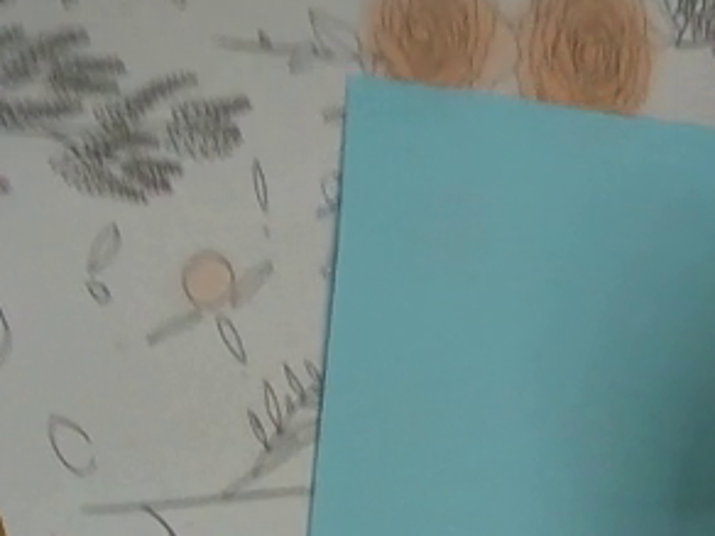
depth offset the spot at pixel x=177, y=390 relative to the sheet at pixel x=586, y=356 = -4.9 cm.
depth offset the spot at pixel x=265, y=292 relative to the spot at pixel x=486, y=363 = -2.8 cm.
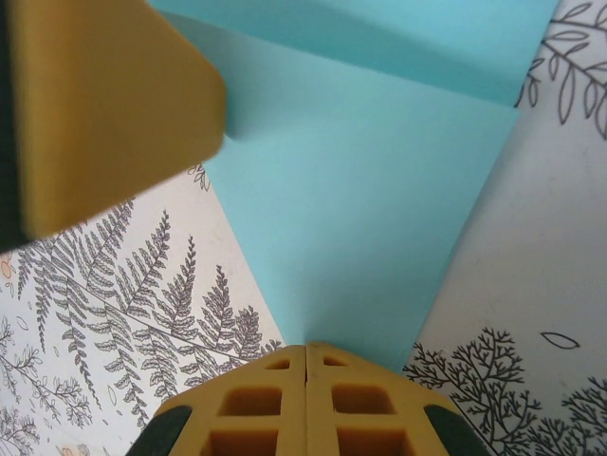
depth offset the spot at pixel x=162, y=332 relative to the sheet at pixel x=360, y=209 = 4.4 cm.
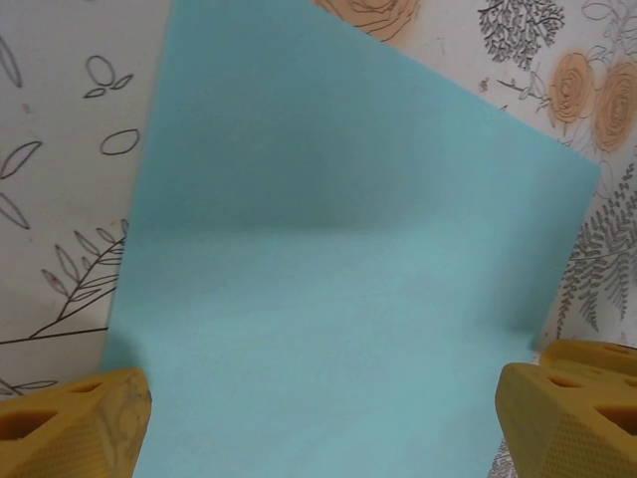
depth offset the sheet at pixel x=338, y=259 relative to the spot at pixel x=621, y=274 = -10.6 cm.
